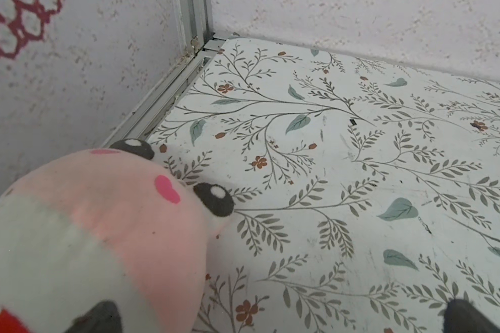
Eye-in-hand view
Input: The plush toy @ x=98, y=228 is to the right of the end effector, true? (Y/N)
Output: N.
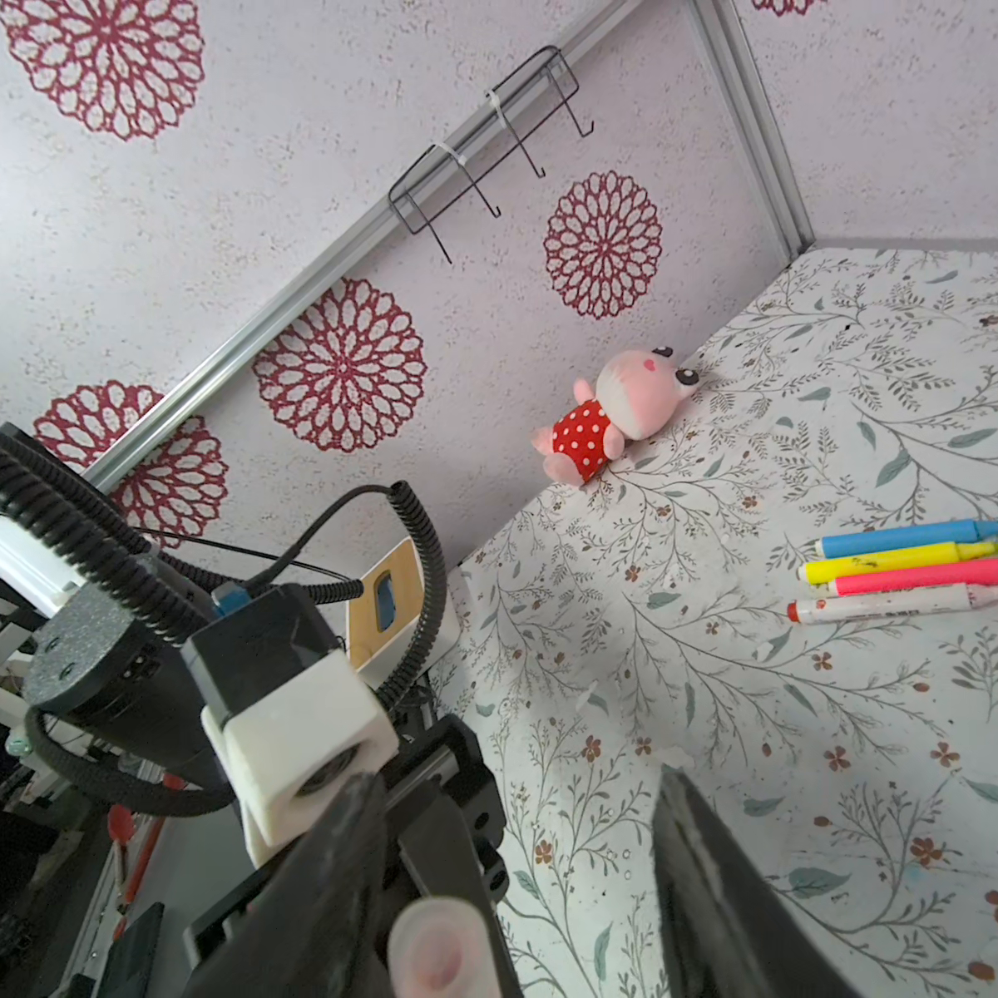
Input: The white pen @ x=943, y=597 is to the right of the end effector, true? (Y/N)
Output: Y.
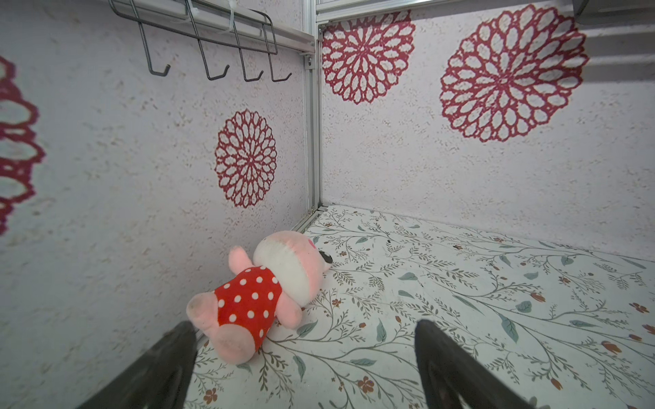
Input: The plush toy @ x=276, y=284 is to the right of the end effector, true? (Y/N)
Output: N.
